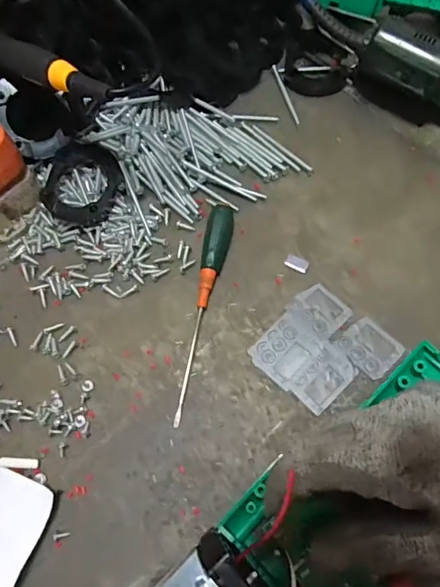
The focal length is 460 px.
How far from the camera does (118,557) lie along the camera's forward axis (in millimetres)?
248

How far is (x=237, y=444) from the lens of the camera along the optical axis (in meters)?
0.269

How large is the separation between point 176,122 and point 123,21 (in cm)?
8.9

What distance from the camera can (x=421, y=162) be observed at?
1.095 ft

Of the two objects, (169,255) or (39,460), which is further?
(169,255)

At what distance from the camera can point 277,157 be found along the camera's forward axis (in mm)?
343

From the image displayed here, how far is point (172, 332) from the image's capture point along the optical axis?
11.73 inches

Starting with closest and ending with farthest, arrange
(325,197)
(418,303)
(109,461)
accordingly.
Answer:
(109,461) < (418,303) < (325,197)

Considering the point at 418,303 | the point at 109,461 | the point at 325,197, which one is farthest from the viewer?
the point at 325,197

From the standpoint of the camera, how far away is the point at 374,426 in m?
0.188

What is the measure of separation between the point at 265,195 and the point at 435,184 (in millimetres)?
121

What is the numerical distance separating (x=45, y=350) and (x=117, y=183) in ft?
0.412

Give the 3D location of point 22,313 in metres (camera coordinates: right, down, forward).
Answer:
(-0.133, 0.013, 0.307)

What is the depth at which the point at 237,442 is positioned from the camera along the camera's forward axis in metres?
0.270

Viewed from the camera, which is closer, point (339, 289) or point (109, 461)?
point (109, 461)

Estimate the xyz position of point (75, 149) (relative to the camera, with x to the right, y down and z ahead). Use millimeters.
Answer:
(-103, -103, 326)

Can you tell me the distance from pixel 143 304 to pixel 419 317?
0.590ft

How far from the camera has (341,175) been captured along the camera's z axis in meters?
0.335

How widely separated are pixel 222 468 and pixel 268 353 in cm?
7.4

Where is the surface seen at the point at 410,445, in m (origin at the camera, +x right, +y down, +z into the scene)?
(0.072, 0.057, 0.172)

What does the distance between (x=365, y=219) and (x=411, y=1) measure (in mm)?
188

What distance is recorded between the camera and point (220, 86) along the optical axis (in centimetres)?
36.5

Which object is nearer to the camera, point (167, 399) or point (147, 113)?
point (167, 399)
